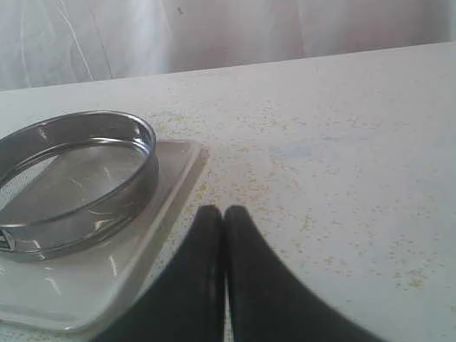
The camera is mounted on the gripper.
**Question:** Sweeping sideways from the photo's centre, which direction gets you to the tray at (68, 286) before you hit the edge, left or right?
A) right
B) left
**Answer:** B) left

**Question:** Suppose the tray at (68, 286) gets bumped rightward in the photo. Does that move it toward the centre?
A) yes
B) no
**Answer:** A) yes

